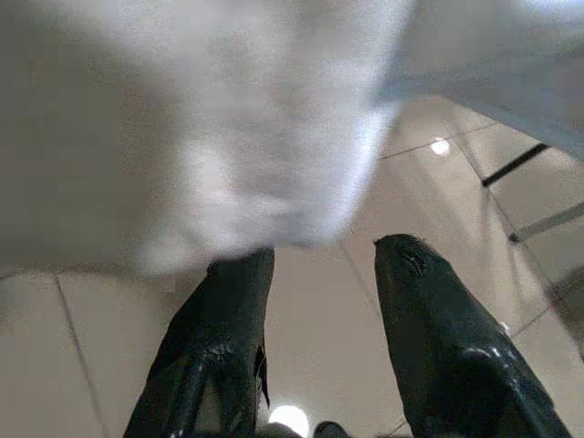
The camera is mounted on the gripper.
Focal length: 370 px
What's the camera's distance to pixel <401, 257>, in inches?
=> About 3.1 inches
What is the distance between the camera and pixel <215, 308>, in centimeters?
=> About 6.7 centimeters
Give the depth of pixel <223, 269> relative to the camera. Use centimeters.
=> About 7.1 centimeters
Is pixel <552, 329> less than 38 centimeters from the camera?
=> No
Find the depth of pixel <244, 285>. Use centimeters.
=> About 7.0 centimeters
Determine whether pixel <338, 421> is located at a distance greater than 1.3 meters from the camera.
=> No
